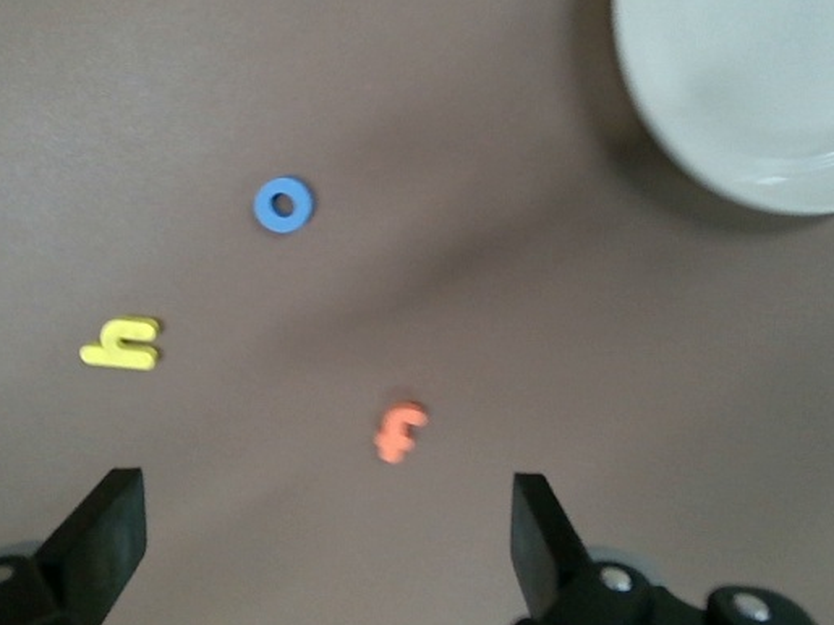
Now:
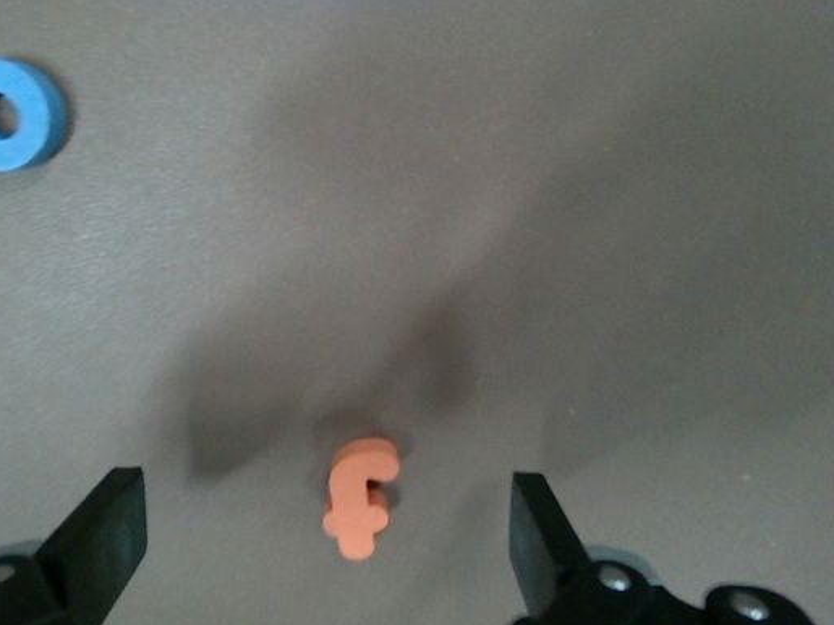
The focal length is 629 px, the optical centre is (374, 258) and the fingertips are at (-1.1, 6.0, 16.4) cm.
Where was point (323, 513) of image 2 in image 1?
[373, 433]
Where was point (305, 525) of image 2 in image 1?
[363, 438]
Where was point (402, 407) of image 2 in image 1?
[432, 391]
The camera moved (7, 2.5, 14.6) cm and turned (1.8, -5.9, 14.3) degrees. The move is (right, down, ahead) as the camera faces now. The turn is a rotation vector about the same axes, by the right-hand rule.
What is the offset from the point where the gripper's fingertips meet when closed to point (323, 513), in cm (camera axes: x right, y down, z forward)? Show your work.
Match in image 1: (373, 433)
Lens distortion: small
Without the rotation = (373, 433) rotated by (-1.8, 5.9, -14.3) degrees = (484, 443)
Parallax in x = 484 − 323 = 161 px
Pixels from centre = 484 − 374 = 110 px
Depth = (focal length × move right − pixels from centre × move ahead) / parallax = (629 × 7 − 110 × 14.6) / 161 = (4403 − 1606) / 161 = 2797 / 161 = 17.4 cm
Right of the camera = (x − centre x) × depth / focal length = (323 − 374) × 17.4 / 629 = -1.4 cm
Down from the camera = (y − centre y) × depth / focal length = (513 − 258) × 17.4 / 629 = 7.1 cm
Offset = (right, down, depth) − fingertips = (-1.4, 7.1, 17.4) − (-1.1, 6.0, 16.4) = (-0.3, 1.1, 1.0) cm
If I closed now, would that point be between the fingertips? maybe
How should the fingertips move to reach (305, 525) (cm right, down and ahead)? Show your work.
Match in image 1: (363, 438)
Lens distortion: small
Without the rotation = (363, 438) rotated by (-1.8, 5.9, -14.3) degrees = (476, 450)
Parallax in x = 476 − 305 = 171 px
Pixels from centre = 476 − 374 = 102 px
Depth = (focal length × move right − pixels from centre × move ahead) / parallax = (629 × 7 − 102 × 14.6) / 171 = (4403 − 1489.2) / 171 = 2913.8 / 171 = 17.0 cm
Right of the camera = (x − centre x) × depth / focal length = (305 − 374) × 17.0 / 629 = -1.9 cm
Down from the camera = (y − centre y) × depth / focal length = (525 − 258) × 17.0 / 629 = 7.2 cm
Offset = (right, down, depth) − fingertips = (-1.9, 7.2, 17.0) − (-1.1, 6.0, 16.4) = (-0.8, 1.2, 0.6) cm
If I closed now, would that point be between the fingertips? maybe
